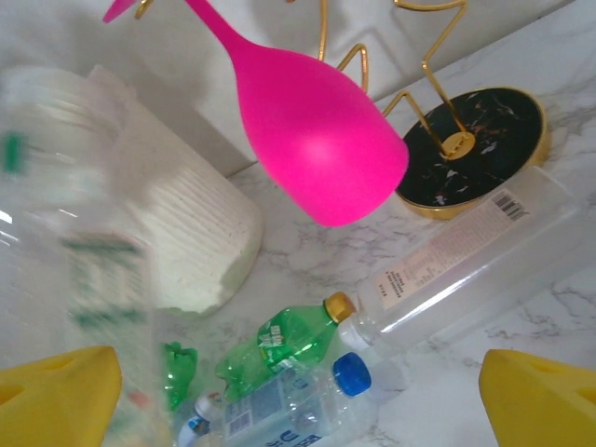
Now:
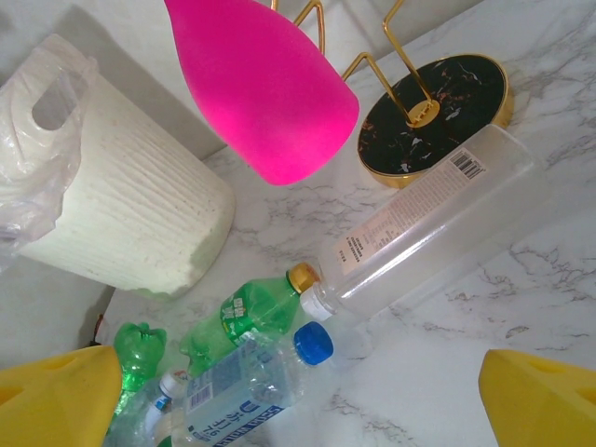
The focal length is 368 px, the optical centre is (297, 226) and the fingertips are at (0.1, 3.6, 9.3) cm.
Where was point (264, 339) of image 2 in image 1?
[302, 367]
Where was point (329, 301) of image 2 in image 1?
[367, 332]
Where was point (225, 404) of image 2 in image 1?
[265, 432]
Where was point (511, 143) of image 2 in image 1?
[555, 187]
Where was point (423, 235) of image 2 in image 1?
[465, 273]
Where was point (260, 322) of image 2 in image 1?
[297, 350]
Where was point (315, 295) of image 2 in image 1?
[353, 326]
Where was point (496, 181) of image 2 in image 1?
[540, 224]
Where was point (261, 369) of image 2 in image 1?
[301, 399]
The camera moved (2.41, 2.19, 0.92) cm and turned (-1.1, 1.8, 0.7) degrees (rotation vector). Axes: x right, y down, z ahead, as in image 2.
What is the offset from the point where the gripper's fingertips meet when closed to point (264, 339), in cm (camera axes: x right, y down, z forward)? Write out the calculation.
In image 1: (302, 367)
Lens distortion: small
Corrected for the turn = (302, 367) rotated by (1.1, -1.8, -0.7) degrees = (292, 359)
Shift in x = 292 - 264 = 28 px
Pixels from centre = 292 - 297 = -5 px
Depth = (focal length · move right - pixels from centre · move ahead) / shift = (368 · 2.41 - (-5) · 0.92) / 28 = (886.88 - (-4.6)) / 28 = 891.48 / 28 = 31.8 cm
Right of the camera = (x - centre x) · depth / focal length = (264 - 297) · 31.8 / 368 = -2.9 cm
Down from the camera = (y - centre y) · depth / focal length = (339 - 226) · 31.8 / 368 = 9.8 cm
Offset = (right, down, depth) - fingertips = (-2.9, 9.8, 31.8) - (0.1, 3.6, 9.3) = (-3.0, 6.2, 22.5) cm
If I closed now, would that point be between the fingertips? no
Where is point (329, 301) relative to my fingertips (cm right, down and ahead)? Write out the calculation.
In image 1: (367, 332)
Lens distortion: small
Corrected for the turn = (367, 332) rotated by (1.1, -1.8, -0.7) degrees = (356, 323)
Shift in x = 356 - 329 = 27 px
Pixels from centre = 356 - 297 = 59 px
Depth = (focal length · move right - pixels from centre · move ahead) / shift = (368 · 2.41 - 59 · 0.92) / 27 = (886.88 - 54.28) / 27 = 832.6 / 27 = 30.8 cm
Right of the camera = (x - centre x) · depth / focal length = (329 - 297) · 30.8 / 368 = 2.7 cm
Down from the camera = (y - centre y) · depth / focal length = (301 - 226) · 30.8 / 368 = 6.3 cm
Offset = (right, down, depth) - fingertips = (2.7, 6.3, 30.8) - (0.1, 3.6, 9.3) = (2.6, 2.7, 21.5) cm
If I closed now, would that point be between the fingertips? no
